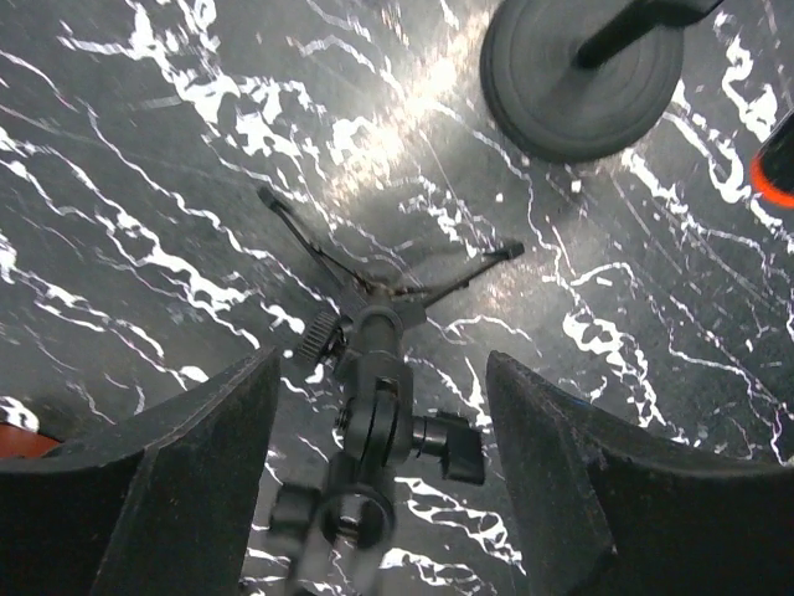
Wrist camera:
Query: Want the orange microphone seen at (773, 164) farther from the image centre? Push it from which side, left or right?
Result: left
Query: If the hand sits mid-frame, which side of it, left or right, has more room to spare because of the orange microphone seen at (773, 164)?
Result: left
